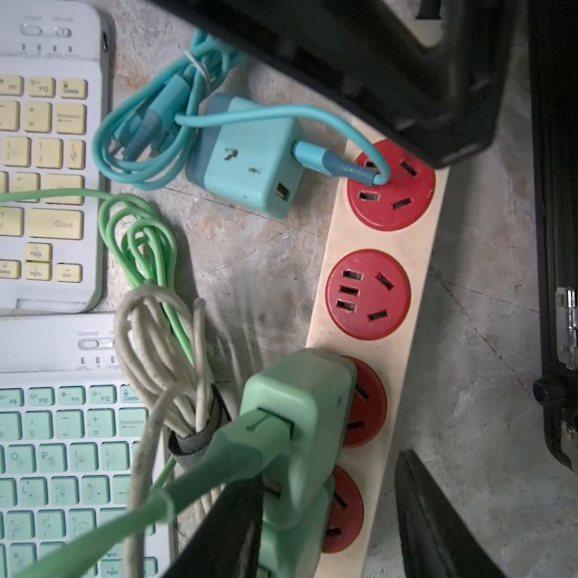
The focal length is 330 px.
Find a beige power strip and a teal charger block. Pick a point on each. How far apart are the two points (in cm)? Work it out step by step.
Beige power strip: pixel (409, 243), depth ~ 14.2 cm
Teal charger block: pixel (242, 163), depth ~ 14.2 cm
Gap across the image ~ 8.0 cm
Depth gap = 14.2 - 14.2 = 0.0 cm
Distance = sqrt(gap across the image**2 + depth gap**2) = sqrt(8.0**2 + 0.0**2) = 8.0 cm
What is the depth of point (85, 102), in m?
0.170
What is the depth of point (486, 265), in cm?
17.5
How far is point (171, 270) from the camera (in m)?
0.168
